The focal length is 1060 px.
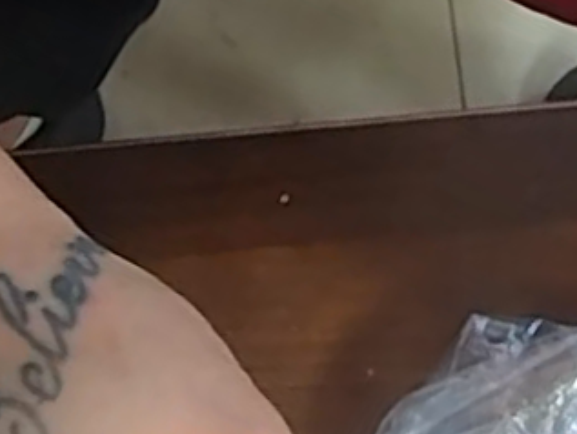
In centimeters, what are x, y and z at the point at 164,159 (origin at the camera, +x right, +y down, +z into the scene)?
(-4.1, -1.9, 34.7)

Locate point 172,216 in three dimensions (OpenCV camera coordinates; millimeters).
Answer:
(-38, 0, 342)

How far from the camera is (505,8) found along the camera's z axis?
82.3 centimetres

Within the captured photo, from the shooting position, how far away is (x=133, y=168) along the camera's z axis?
1.135 ft

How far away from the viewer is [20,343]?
15.4cm

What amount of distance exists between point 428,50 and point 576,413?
565mm

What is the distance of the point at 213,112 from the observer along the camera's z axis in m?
0.820

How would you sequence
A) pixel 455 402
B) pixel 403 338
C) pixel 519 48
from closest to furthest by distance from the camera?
pixel 455 402
pixel 403 338
pixel 519 48

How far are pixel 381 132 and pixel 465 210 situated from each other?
3.7cm

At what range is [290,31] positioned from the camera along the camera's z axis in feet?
2.735

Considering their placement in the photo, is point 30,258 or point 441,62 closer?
point 30,258

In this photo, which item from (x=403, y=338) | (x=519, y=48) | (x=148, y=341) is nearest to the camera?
(x=148, y=341)

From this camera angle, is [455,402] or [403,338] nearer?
[455,402]

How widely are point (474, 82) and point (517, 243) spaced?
0.501m

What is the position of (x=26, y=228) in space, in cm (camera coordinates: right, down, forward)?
(-4.3, 0.2, 17.2)

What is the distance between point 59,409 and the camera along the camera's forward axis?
14.7 cm

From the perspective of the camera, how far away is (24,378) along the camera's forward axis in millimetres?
150

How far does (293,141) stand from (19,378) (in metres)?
0.205

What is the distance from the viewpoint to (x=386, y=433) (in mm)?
305

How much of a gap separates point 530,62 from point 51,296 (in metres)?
0.704

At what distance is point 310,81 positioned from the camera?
827 millimetres

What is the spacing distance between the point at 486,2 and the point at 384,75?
0.318 feet
